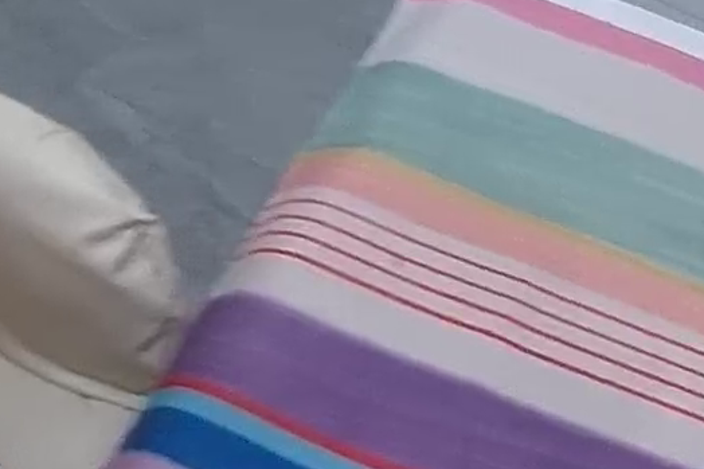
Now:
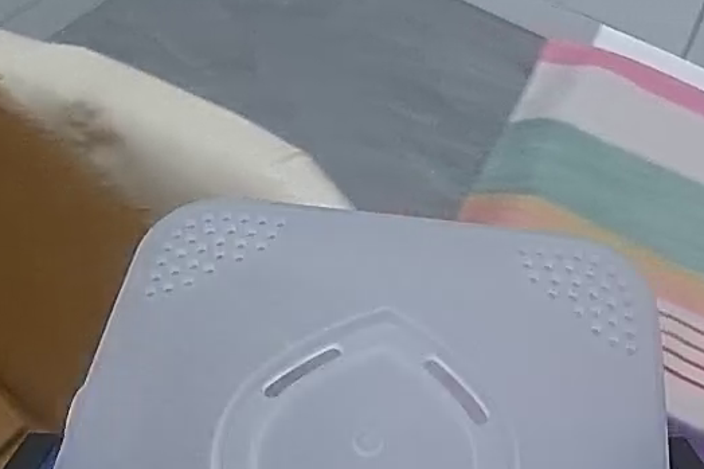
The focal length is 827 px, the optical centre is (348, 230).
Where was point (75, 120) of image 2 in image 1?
out of view
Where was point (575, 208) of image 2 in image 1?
[420, 162]
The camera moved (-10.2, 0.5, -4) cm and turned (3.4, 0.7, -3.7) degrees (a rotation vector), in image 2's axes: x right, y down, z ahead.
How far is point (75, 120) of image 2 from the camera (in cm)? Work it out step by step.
Same point in image 1: out of view, so can't triangulate
Depth by eye ≈ 39.5 cm
